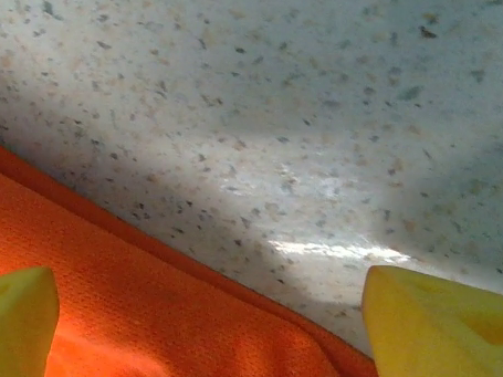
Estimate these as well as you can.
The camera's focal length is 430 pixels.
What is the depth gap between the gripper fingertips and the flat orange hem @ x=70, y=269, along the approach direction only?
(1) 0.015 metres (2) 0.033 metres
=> 1
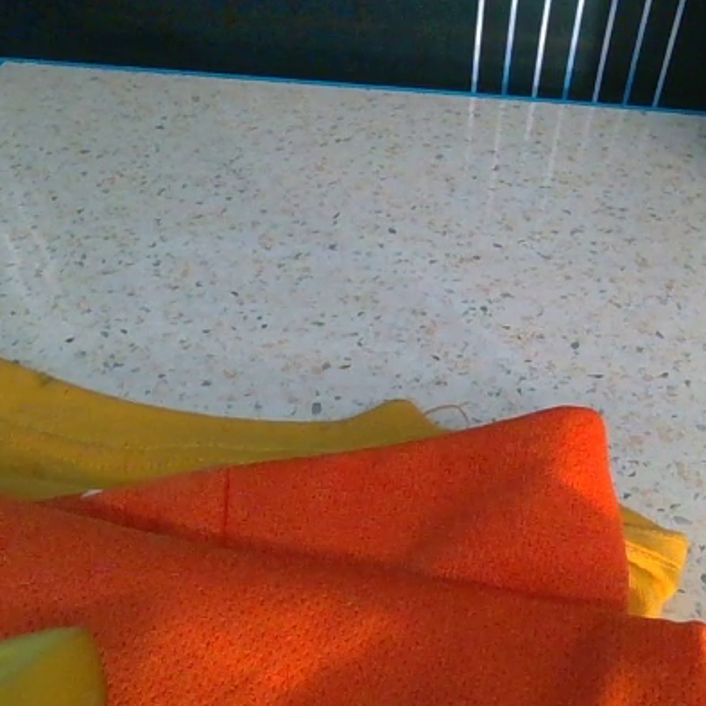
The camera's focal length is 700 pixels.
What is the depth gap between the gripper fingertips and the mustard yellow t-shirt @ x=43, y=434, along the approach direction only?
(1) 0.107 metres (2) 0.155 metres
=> 1
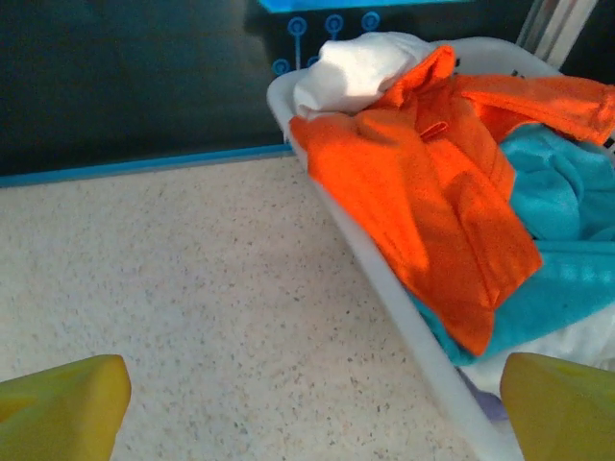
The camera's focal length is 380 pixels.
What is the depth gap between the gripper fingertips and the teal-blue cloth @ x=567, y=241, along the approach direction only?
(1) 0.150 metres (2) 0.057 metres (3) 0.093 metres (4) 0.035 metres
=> 1
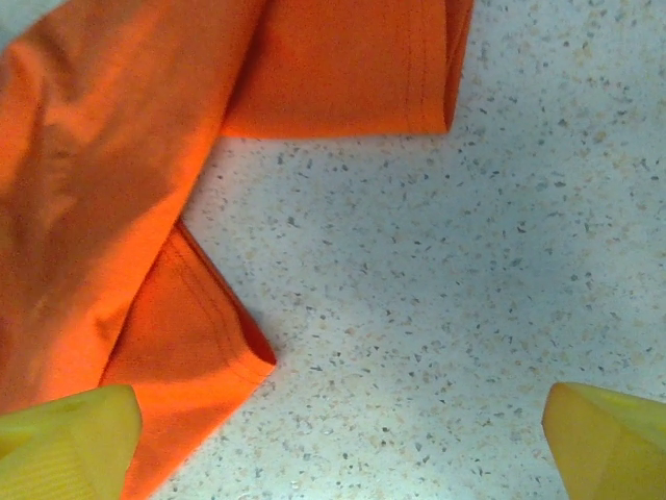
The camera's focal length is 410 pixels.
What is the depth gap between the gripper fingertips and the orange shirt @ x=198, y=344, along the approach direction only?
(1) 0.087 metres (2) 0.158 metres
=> 1
